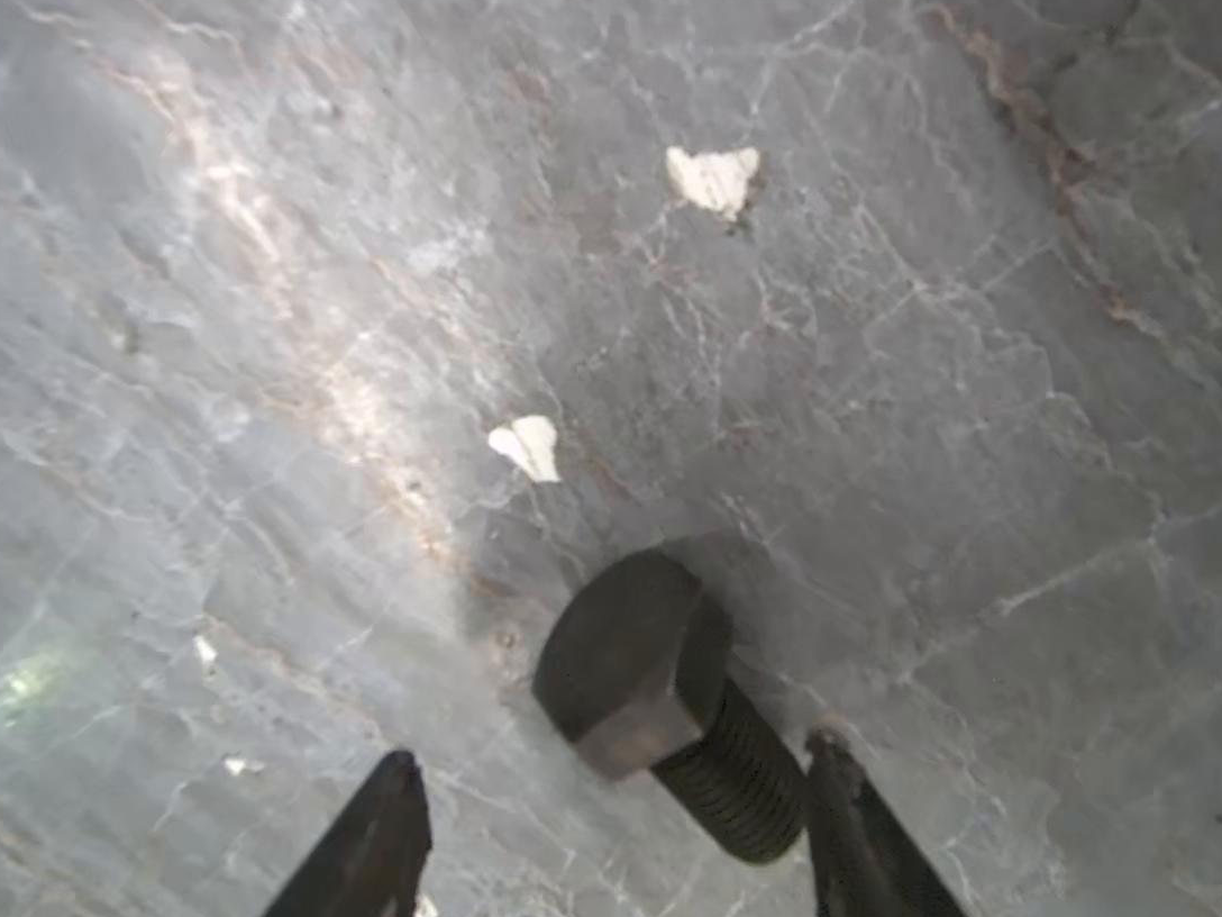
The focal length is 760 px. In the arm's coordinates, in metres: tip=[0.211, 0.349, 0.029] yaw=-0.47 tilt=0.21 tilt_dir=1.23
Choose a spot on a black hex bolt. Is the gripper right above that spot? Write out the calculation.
Black hex bolt: at (684, 732)
Spot straight below the gripper: (631, 802)
Offset right in the image ≈ 0.006 m
Offset up in the image ≈ 0.013 m
Image right, in the arm's axes = (cos(yaw), sin(yaw)) = (cos(-0.47), sin(-0.47)) = (0.892, -0.453)
Image up, in the arm's axes = (-sin(yaw), cos(yaw)) = (0.453, 0.892)
Move = offset right · image right + offset up · image up = 0.006 · (0.892, -0.453) + 0.013 · (0.453, 0.892) = (0.011, 0.009) m
New position = tip + move = (0.211, 0.349) + (0.011, 0.009) = (0.222, 0.358) m
Distance to move = √(0.011² + 0.009²) = 0.014 m
Lined up (within 0.02 m)? 0.014 < 0.02, so yes
